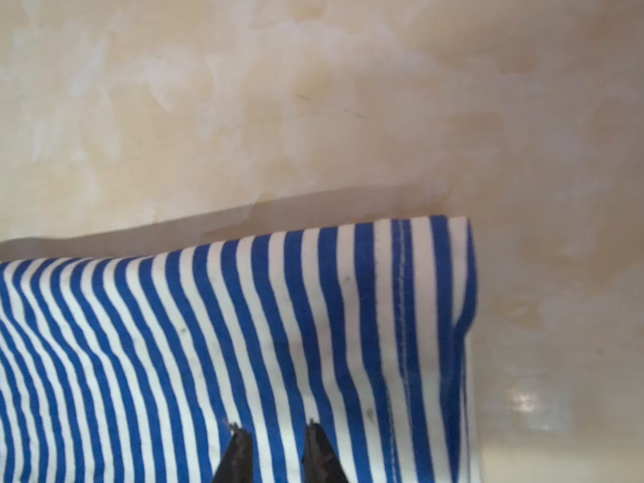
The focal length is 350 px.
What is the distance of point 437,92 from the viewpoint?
100 millimetres

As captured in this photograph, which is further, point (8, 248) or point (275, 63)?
point (8, 248)

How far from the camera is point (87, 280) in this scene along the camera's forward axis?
0.11 metres

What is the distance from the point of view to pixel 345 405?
0.351 feet

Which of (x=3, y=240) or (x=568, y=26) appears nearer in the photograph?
(x=568, y=26)

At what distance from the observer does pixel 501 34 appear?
97 millimetres

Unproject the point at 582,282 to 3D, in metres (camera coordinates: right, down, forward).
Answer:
(0.068, 0.010, 0.101)

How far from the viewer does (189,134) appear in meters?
0.11

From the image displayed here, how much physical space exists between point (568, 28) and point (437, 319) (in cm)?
7.5

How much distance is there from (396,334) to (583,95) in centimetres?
7.3

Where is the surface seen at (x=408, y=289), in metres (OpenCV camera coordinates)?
(0.022, 0.012, 0.095)

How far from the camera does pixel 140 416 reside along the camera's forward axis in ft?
0.40

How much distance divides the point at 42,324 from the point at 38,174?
0.06 meters

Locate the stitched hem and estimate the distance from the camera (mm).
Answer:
(399, 327), 97 mm

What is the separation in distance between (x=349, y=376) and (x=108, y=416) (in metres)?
0.10

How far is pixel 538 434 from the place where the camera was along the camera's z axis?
0.349ft

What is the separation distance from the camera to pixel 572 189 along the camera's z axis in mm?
99
